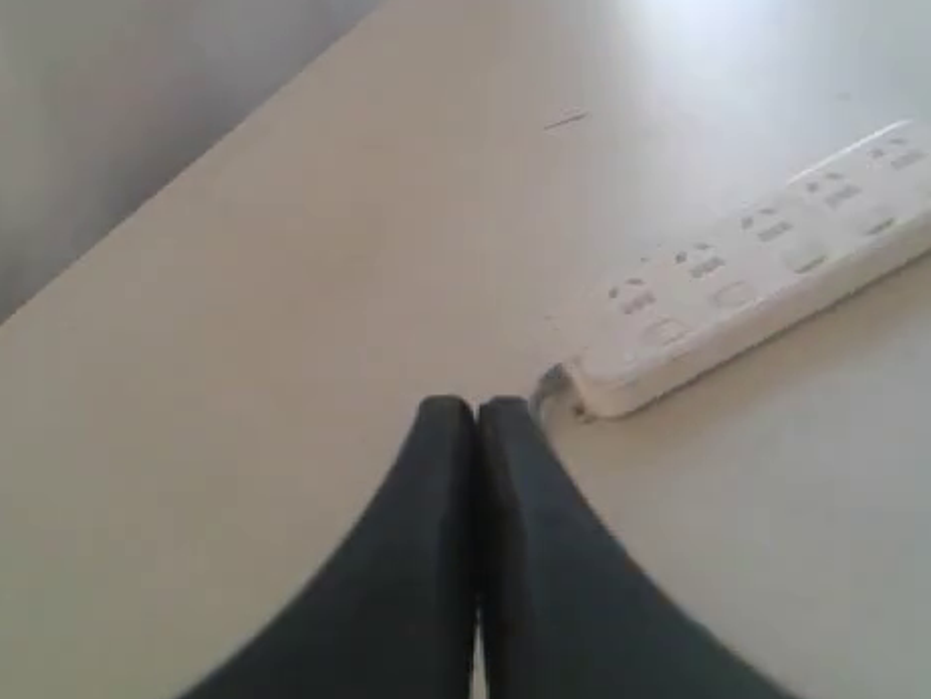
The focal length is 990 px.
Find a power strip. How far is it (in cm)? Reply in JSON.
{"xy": [784, 260], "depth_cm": 48.9}
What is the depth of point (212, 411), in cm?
56.6
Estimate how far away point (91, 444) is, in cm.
57.6
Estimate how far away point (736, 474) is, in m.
0.445
